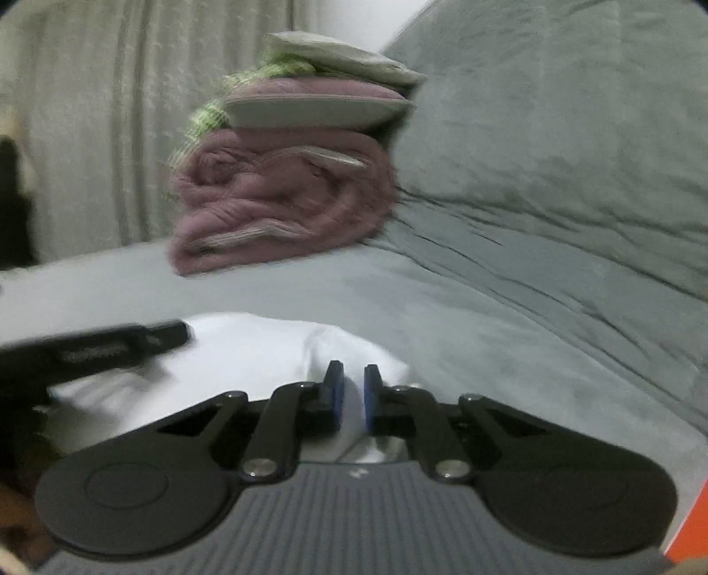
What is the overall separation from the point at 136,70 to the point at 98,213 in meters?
1.000

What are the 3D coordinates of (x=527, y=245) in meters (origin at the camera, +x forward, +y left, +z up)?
(0.352, -0.201, 0.058)

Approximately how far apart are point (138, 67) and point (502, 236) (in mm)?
2403

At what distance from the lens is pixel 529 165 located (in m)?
0.342

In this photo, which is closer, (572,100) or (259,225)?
(572,100)

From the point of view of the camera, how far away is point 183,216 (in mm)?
645

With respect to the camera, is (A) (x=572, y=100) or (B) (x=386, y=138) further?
(B) (x=386, y=138)

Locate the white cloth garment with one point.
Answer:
[248, 350]

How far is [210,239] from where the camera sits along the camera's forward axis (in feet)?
1.989

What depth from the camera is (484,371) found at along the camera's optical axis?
243mm

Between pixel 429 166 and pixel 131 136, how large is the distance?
2.030 meters

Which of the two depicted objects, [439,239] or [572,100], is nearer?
[572,100]

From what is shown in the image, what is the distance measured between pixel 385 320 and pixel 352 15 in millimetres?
1650

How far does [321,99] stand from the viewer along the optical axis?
0.583 metres

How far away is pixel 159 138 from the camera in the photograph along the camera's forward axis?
166.7cm

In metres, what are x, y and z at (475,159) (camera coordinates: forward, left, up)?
(0.442, -0.176, 0.201)

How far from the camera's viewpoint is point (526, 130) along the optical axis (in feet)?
1.128

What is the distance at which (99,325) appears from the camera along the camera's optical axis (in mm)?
377
